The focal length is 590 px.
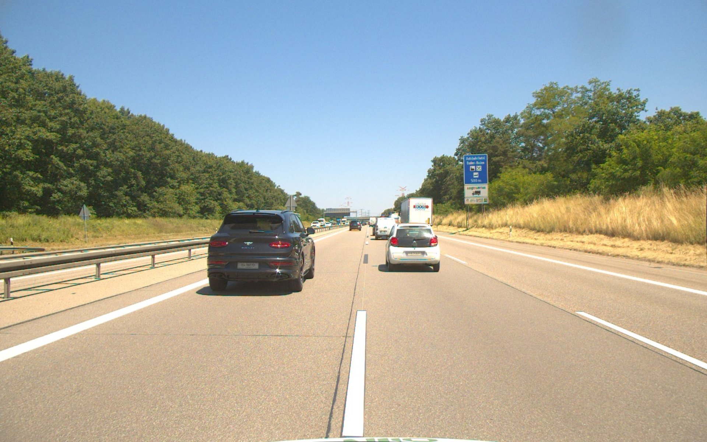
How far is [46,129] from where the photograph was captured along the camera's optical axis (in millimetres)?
72657

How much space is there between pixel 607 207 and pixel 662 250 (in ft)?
43.1

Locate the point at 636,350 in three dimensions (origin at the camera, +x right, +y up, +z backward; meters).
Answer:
(3.25, -1.48, -6.97)

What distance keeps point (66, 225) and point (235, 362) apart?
57.8m

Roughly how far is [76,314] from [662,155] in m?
36.2

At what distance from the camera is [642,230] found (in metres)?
28.9

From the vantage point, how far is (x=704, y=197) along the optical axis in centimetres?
2542

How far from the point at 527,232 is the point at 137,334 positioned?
42.3 m

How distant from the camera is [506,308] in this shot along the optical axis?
396 inches

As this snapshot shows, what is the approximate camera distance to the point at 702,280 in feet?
50.3

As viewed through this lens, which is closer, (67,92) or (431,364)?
(431,364)

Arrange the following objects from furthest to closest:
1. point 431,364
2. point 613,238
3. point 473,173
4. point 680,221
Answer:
point 473,173
point 613,238
point 680,221
point 431,364

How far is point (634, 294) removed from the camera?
1225 centimetres

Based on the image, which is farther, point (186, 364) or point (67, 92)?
point (67, 92)

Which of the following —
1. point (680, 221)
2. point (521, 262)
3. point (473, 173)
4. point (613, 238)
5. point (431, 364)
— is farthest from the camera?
point (473, 173)

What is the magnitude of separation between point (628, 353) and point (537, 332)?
140cm

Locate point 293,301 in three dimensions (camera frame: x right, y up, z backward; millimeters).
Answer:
(-1240, -1503, -11158)

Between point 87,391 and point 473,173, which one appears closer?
point 87,391

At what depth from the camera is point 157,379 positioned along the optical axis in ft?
18.7

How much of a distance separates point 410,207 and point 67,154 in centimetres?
4786

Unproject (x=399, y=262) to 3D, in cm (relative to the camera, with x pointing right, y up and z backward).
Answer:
(115, -123, -1690)

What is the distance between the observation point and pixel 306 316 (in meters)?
9.28

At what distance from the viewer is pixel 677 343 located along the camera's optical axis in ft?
24.1
